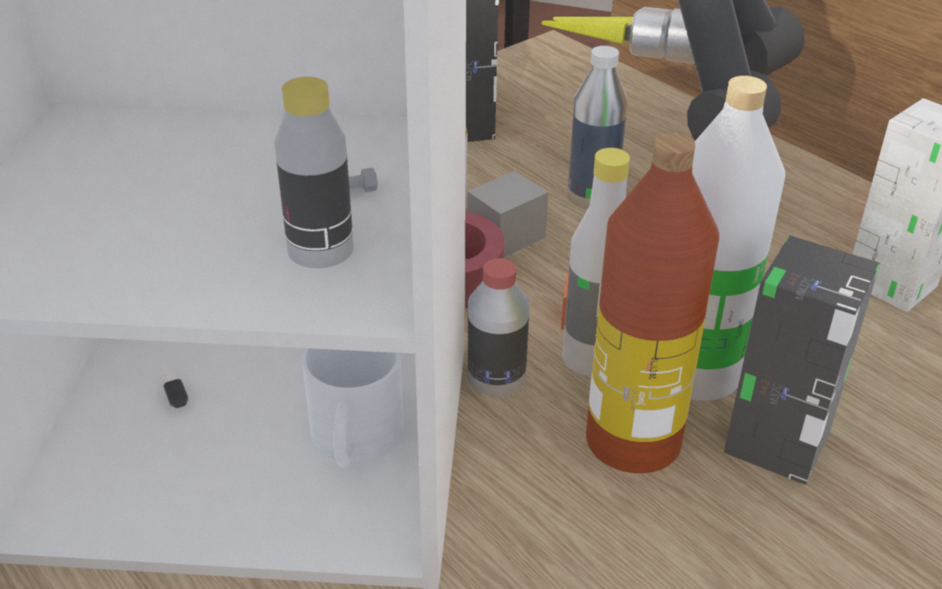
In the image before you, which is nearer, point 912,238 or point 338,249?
point 338,249

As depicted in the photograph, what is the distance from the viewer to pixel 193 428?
992 millimetres

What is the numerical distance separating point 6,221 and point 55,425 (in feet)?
0.833

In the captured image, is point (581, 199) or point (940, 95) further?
point (940, 95)

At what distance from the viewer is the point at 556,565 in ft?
2.921

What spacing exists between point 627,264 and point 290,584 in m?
0.369

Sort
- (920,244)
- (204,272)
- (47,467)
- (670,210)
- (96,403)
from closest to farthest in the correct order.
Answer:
(204,272) → (670,210) → (47,467) → (96,403) → (920,244)

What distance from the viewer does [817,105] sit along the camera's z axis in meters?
1.540

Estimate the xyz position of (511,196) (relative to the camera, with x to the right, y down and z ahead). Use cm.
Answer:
(4.5, -10.9, 120.8)

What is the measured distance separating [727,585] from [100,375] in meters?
0.607

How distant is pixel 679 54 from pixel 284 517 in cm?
75.6

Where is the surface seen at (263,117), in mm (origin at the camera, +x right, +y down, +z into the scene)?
(-178, -152, 937)

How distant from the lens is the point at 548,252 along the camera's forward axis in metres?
1.230

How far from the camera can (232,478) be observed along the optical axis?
3.099ft

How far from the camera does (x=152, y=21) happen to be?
90.0cm

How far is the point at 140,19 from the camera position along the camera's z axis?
900 millimetres

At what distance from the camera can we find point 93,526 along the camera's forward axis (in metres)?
0.902
